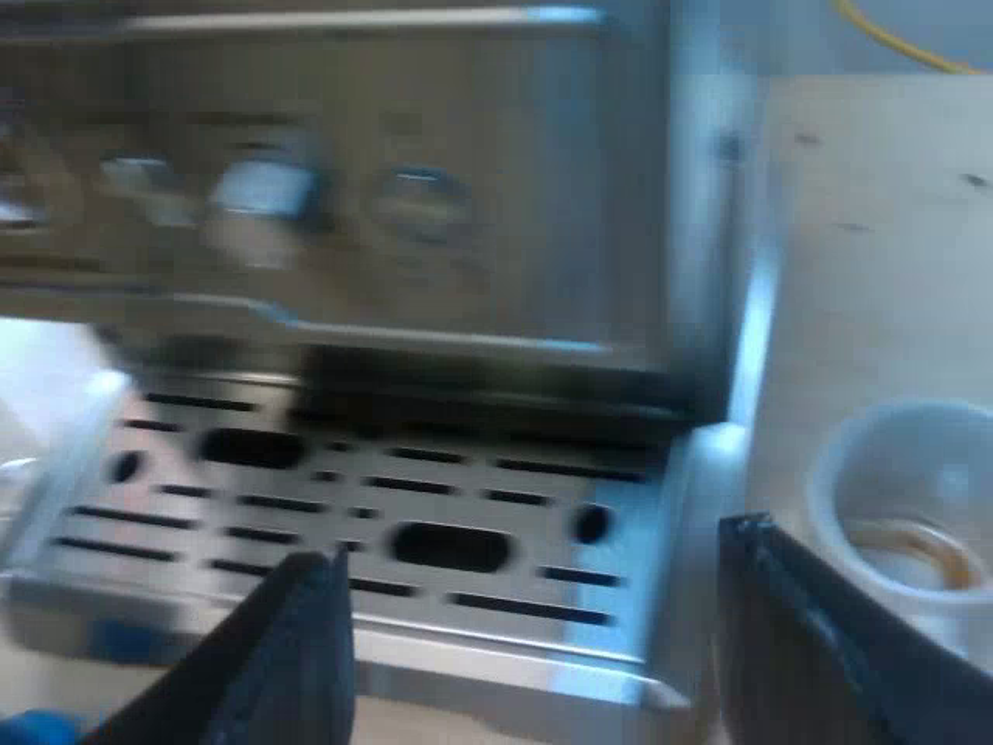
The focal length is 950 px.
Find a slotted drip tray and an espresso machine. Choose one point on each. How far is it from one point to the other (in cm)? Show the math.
Slotted drip tray: at (481, 534), depth ≈ 39.3 cm
Espresso machine: at (419, 270), depth ≈ 20.5 cm
Difference across the image ≈ 8.6 cm
Depth difference = 39.3 - 20.5 = 18.8 cm
Straight-line distance = sqrt(difference across the image^2 + depth difference^2) = sqrt(8.6^2 + 18.8^2) = 20.7 cm
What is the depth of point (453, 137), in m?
0.176
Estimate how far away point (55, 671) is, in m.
0.450
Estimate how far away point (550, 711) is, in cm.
36.0
